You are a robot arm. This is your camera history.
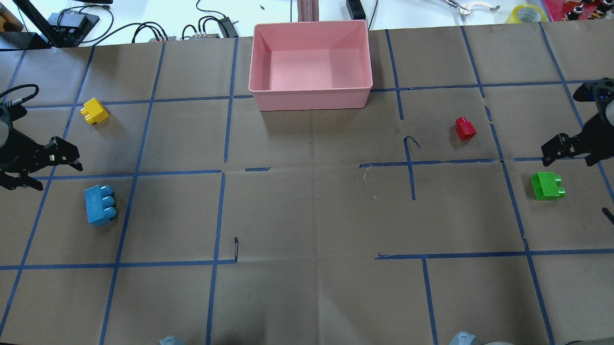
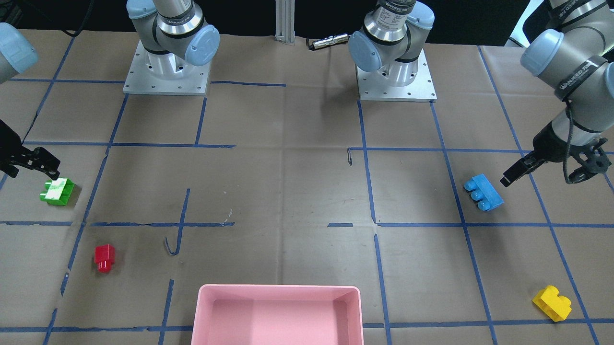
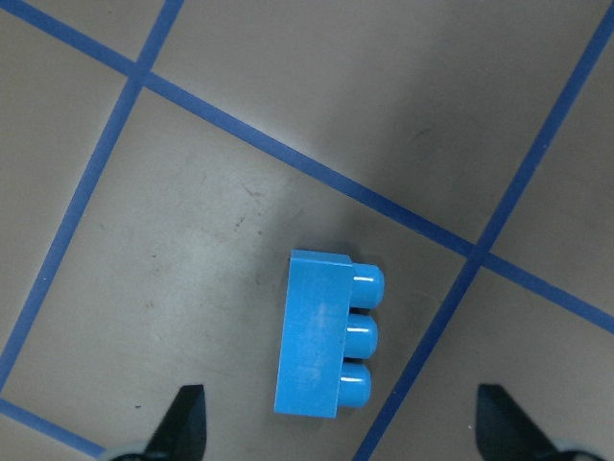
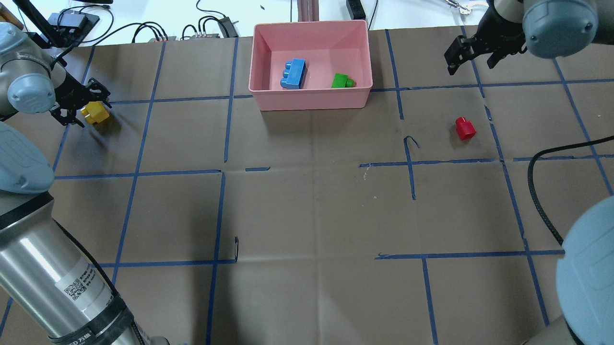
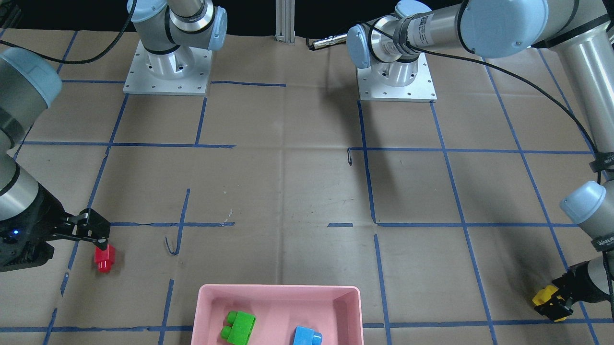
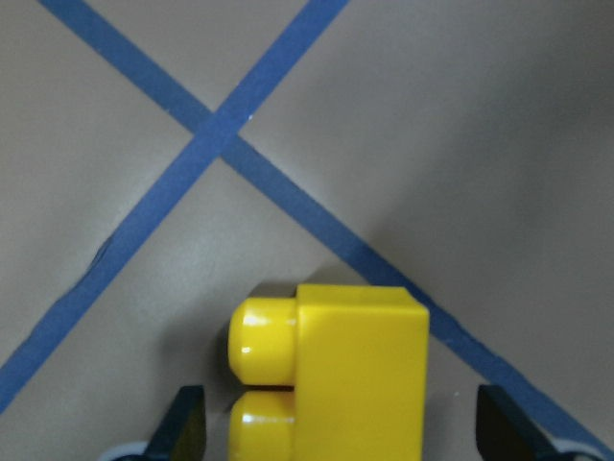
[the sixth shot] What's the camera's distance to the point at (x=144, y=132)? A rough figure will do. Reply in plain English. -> The camera is 155 millimeters from the point at (x=144, y=132).
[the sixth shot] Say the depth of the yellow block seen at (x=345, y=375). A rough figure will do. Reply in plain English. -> Approximately 130 millimeters.
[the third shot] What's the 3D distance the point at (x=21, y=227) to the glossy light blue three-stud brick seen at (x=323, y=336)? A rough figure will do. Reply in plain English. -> Roughly 202 millimeters.
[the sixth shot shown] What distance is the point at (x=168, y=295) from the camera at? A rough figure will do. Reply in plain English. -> Its depth is about 159 millimeters.
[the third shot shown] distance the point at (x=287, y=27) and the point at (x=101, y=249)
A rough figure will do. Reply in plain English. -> Looks like 180 millimeters.
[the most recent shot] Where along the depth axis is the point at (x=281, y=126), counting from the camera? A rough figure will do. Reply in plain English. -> Roughly 156 millimeters.
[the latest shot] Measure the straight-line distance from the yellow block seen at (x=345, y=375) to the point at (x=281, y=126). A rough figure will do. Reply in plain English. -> Straight line: 86 millimeters.
